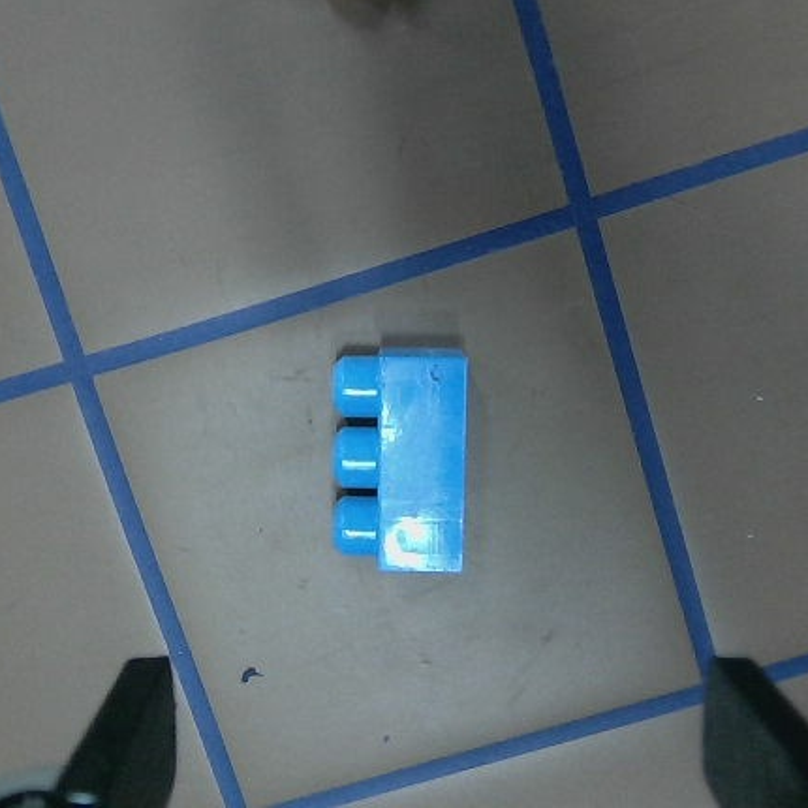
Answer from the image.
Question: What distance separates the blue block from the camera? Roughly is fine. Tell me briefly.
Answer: Estimated at 0.37 m.

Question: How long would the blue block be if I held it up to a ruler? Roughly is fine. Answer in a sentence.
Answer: I'd say 0.10 m.

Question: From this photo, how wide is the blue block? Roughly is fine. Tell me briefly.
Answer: The blue block: about 0.06 m.

